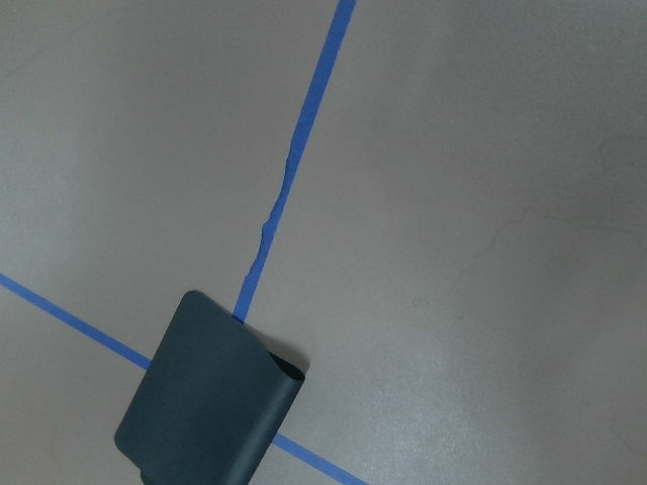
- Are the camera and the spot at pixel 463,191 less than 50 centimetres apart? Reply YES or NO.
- YES
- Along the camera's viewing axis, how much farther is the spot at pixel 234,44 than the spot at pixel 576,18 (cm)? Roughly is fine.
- 6 centimetres
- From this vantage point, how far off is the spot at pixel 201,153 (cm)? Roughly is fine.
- 31 centimetres
